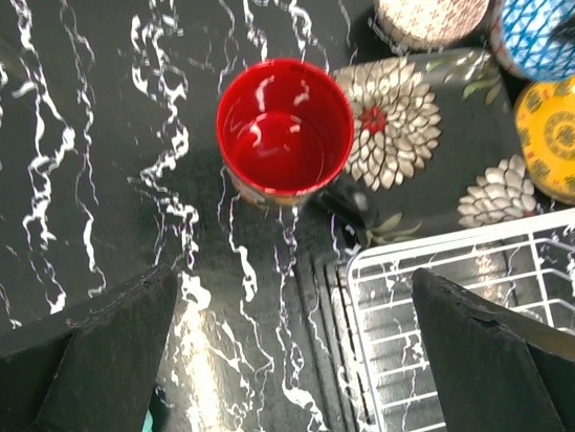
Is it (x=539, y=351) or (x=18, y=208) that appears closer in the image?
(x=539, y=351)

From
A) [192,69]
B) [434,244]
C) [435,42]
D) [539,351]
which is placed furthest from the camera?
[192,69]

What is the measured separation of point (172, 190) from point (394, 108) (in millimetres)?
239

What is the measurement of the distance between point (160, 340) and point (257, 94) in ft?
0.838

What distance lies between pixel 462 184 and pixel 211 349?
0.990 feet

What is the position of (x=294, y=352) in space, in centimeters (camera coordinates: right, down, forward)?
(0.7, 13.3, 39.4)

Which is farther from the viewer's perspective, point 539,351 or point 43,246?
point 43,246

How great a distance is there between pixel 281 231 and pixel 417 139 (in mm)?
170

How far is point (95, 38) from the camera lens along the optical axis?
41.3 centimetres

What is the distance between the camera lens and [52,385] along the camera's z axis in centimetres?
7.3

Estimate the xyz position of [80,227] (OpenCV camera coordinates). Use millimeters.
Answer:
(-196, 10, 391)

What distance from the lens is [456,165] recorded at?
1.380ft

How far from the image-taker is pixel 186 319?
0.390 metres

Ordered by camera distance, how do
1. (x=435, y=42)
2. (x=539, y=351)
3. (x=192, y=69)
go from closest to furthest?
(x=539, y=351) < (x=435, y=42) < (x=192, y=69)

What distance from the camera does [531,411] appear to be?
0.074m

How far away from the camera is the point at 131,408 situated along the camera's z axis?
0.108 metres

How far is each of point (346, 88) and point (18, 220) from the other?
33.8cm

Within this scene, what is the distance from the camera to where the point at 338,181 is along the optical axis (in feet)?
1.033

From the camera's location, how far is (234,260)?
1.310 ft

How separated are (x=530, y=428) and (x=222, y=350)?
34.4cm

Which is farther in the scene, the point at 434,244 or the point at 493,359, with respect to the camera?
the point at 434,244

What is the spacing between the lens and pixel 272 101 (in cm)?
36.5

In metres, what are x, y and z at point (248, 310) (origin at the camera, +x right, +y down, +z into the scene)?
(-0.037, 0.092, 0.395)
